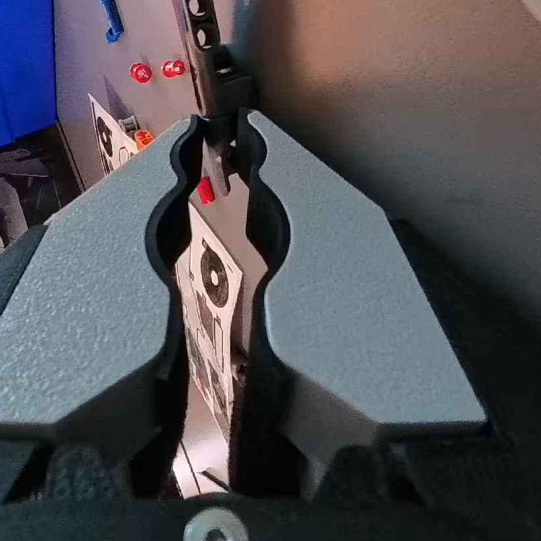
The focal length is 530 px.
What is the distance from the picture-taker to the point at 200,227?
220mm

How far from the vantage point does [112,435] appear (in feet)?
0.235

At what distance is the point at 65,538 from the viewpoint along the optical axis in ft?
0.175

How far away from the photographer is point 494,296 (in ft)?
0.315

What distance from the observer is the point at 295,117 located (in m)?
0.127

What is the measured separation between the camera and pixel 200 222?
0.221 metres

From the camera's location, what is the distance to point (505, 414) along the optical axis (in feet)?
0.235

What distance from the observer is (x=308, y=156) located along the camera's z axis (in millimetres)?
110
